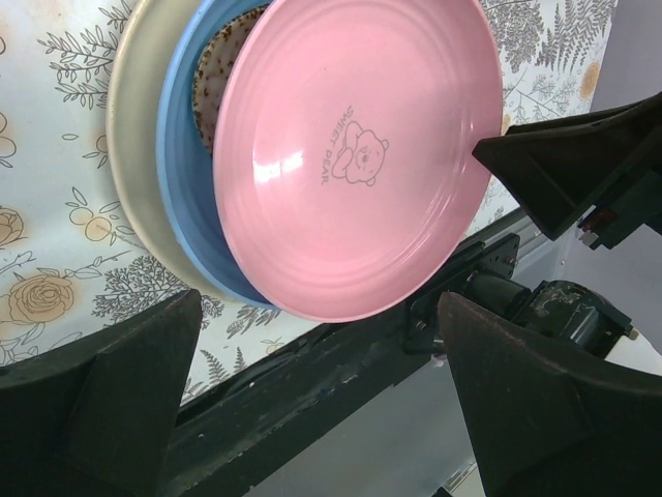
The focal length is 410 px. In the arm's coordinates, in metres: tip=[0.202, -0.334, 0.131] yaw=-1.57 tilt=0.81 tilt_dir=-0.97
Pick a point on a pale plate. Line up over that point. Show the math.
Pale plate: pixel (157, 23)
Spot straight below the gripper: (235, 246)
Error right in the picture ≈ -0.007 m
Error up in the picture ≈ 0.094 m
Picture right, in the arm's axes = (cos(yaw), sin(yaw)) = (cos(-1.57), sin(-1.57)) = (0.001, -1.000)
Picture up, in the arm's axes = (-sin(yaw), cos(yaw)) = (1.000, 0.001)
Move = error right · picture right + error up · picture up = -0.007 · (0.001, -1.000) + 0.094 · (1.000, 0.001) = (0.094, 0.007) m
New position = tip + move = (0.202, -0.334) + (0.094, 0.007) = (0.296, -0.327) m
Length of the move = √(0.094² + 0.007²) = 0.094 m
Lined up already (within 0.02 m)? 0.094 ≥ 0.02, so no
